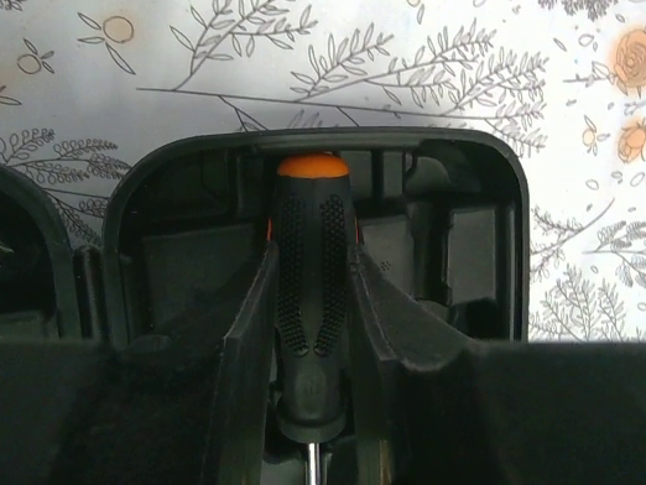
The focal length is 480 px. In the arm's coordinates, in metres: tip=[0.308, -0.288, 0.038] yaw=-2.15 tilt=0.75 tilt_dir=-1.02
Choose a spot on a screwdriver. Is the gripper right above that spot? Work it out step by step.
Screwdriver: pixel (312, 301)
Where the gripper would land: (310, 255)
Error right in the image ≈ -0.003 m
Error up in the image ≈ -0.010 m
Image right, in the arm's axes = (cos(yaw), sin(yaw)) = (cos(-2.15), sin(-2.15)) = (-0.547, -0.837)
Image up, in the arm's axes = (-sin(yaw), cos(yaw)) = (0.837, -0.547)
Move = error right * image right + error up * image up = -0.003 * (-0.547, -0.837) + (-0.010) * (0.837, -0.547) = (-0.007, 0.008) m
Goal = tip + move = (0.308, -0.288) + (-0.007, 0.008) = (0.301, -0.280) m
Length of the move = sqrt((-0.007)^2 + 0.008^2) = 0.011 m
Lined up (within 0.02 m)? 0.011 < 0.02, so yes
